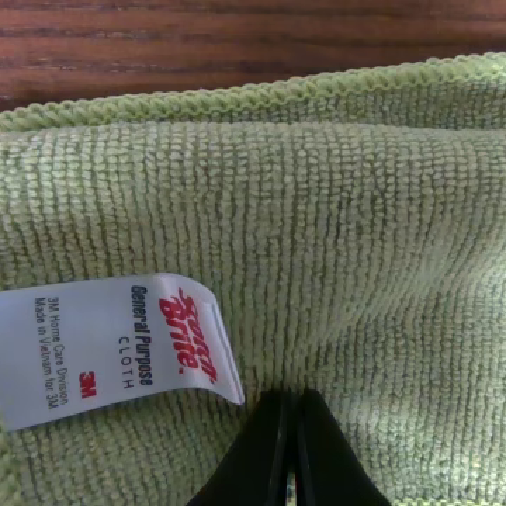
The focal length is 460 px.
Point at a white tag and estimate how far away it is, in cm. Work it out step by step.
Location: (101, 342)
Endpoints: (103, 280), (117, 401)
Span in the image = √((117 − 103)² + (401 − 280)²) = 122 px
Physical span ≈ 2.2 cm
Distance = focal length × physical span ÷ span in the image = 460 × 2.2 ÷ 122 = 8.3 cm
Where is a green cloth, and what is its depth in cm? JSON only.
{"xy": [447, 219], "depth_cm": 8.2}
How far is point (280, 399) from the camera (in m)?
0.087
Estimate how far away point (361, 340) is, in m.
0.090
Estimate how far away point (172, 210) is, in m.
0.078
